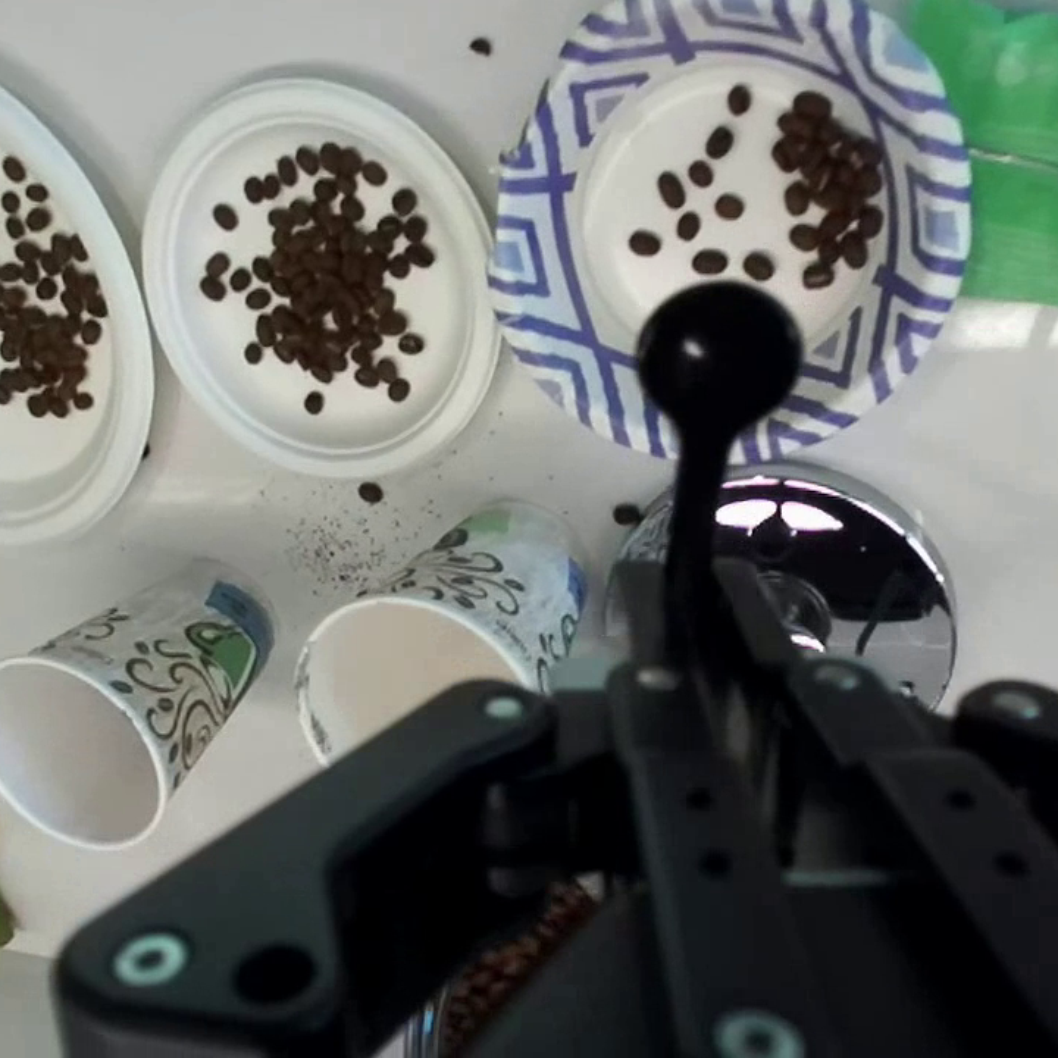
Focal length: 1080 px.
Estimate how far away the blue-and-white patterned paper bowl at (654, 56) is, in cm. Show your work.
Real size ≈ 14.1 cm
Edge pixels: (497, 230), (969, 230)
Size in pixels = 969 - 497 = 472 px
Depth = focal length × real size / size in pixels = 1080 × 14.1 / 472 = 32.3 cm
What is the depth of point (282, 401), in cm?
44.3
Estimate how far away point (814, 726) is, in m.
0.12
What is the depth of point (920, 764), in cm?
10.4
